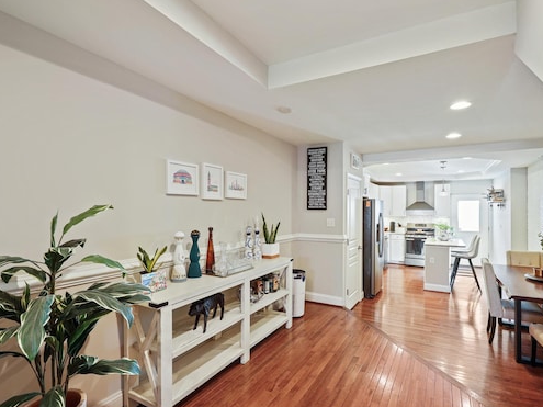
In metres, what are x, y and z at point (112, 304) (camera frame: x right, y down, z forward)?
(-0.62, 0.40, 1.15)

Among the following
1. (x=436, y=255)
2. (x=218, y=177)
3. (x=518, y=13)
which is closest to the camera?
(x=518, y=13)

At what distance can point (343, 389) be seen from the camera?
2070 mm

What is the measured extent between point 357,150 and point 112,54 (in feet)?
11.0

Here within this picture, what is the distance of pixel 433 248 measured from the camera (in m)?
4.86

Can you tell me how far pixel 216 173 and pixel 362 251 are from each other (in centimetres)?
281

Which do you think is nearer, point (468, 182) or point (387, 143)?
point (387, 143)

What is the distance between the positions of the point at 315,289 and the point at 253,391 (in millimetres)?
2089

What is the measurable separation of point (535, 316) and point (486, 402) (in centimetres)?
118

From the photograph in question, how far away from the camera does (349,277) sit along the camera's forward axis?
3926 mm

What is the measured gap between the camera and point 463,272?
616 cm

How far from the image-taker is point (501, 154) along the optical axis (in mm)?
3812

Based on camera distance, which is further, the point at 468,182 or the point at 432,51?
the point at 468,182

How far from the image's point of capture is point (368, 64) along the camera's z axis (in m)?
1.85

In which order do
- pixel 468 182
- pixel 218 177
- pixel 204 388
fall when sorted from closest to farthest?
1. pixel 204 388
2. pixel 218 177
3. pixel 468 182

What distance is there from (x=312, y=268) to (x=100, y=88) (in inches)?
125

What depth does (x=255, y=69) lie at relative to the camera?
212 centimetres

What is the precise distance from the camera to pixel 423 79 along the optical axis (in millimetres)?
1991

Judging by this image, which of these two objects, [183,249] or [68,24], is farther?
[183,249]

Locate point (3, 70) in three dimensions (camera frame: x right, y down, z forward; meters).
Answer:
(-1.32, -0.66, 1.54)

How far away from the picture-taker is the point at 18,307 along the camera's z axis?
1.20m

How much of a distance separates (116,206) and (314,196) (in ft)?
8.61

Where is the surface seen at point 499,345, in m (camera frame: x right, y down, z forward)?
(2.38, 1.47, 2.73)
